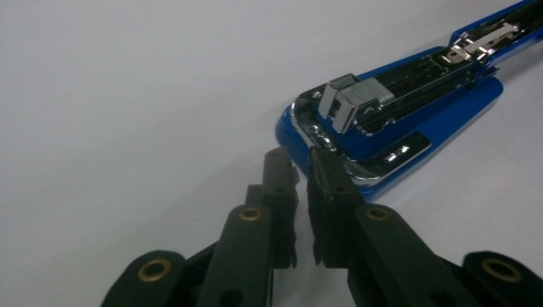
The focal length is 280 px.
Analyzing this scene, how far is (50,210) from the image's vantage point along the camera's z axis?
103mm

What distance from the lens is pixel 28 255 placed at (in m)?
0.094

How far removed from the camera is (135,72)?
14.7 cm

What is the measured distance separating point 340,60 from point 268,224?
0.456 ft

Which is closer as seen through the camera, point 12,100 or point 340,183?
point 340,183

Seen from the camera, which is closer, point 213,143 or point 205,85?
point 213,143

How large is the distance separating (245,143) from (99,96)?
76mm

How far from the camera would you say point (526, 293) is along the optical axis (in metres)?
0.049

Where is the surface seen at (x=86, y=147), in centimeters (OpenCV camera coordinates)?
(-8.0, -0.3, 11.9)

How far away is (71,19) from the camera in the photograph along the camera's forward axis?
164 millimetres

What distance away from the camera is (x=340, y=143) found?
102 millimetres

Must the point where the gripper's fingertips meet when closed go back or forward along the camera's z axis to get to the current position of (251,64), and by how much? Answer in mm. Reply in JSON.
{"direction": "forward", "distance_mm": 48}

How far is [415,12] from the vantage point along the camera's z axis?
0.218 meters

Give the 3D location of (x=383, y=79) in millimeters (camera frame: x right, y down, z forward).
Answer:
(47, -31, 115)

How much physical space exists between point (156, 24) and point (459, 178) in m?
0.190

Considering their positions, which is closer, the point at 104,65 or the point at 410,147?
the point at 410,147

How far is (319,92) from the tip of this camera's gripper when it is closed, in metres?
0.038

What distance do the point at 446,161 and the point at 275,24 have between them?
5.24 inches

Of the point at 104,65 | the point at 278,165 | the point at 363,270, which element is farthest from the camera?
the point at 104,65

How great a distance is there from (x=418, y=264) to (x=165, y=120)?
0.117 meters

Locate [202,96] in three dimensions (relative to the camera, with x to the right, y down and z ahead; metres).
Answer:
(-0.035, -0.029, 0.143)

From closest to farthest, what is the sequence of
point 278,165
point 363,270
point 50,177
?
point 363,270
point 278,165
point 50,177

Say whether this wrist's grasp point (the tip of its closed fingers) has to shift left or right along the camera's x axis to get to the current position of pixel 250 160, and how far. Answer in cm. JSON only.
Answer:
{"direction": "left", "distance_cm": 1.9}

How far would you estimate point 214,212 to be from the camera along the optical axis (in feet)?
0.360

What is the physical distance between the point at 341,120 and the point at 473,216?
80 mm

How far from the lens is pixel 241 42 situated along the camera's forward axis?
0.563ft

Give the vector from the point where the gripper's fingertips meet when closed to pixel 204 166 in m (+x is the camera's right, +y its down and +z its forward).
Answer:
(-0.039, -0.002, 0.007)
